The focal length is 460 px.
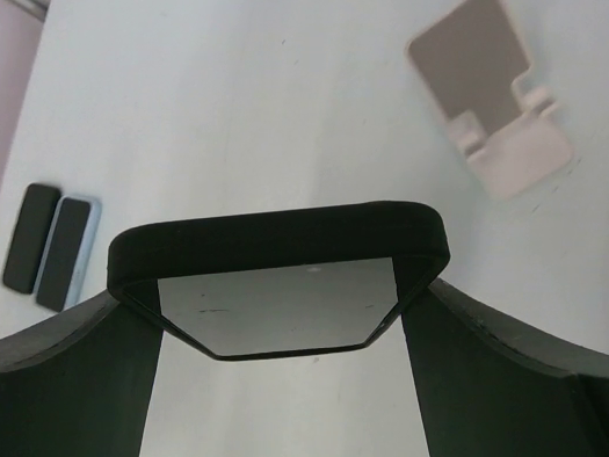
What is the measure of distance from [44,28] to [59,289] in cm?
44.7

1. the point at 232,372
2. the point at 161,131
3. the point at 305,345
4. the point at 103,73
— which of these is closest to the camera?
the point at 305,345

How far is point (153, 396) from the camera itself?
1.549ft

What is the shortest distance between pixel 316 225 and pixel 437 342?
0.045 meters

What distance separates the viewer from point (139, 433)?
11.8 centimetres

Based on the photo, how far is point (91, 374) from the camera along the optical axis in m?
0.088

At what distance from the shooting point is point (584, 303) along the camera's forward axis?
0.317m

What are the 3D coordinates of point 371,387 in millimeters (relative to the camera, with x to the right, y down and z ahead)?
(54, 130, 372)

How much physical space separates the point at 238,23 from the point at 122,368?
491 mm

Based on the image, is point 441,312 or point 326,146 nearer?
point 441,312

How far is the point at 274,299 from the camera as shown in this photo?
114 millimetres

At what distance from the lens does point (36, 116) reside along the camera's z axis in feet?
2.212

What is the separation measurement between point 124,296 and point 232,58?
461 millimetres

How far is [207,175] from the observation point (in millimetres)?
493

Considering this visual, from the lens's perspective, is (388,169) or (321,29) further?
(321,29)

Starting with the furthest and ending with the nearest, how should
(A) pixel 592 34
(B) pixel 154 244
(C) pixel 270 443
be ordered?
(C) pixel 270 443 → (A) pixel 592 34 → (B) pixel 154 244

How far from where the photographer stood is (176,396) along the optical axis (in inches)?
18.06

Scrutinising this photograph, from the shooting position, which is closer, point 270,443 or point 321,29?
point 270,443

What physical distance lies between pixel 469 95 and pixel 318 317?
228mm

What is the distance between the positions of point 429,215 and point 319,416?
334mm

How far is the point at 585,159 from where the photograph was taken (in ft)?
1.092

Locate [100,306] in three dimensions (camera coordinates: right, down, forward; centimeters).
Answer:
(-4.7, 1.8, 10.2)

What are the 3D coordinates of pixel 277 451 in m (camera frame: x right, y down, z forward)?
(-0.024, 0.196, 0.399)
